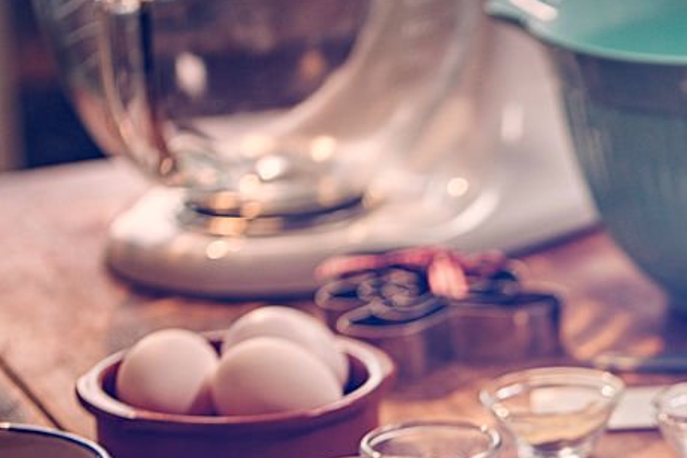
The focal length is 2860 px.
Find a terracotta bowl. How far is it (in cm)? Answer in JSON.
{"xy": [234, 434], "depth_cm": 124.9}
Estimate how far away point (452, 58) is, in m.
1.595
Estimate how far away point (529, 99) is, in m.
1.647
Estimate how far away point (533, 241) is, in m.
1.597
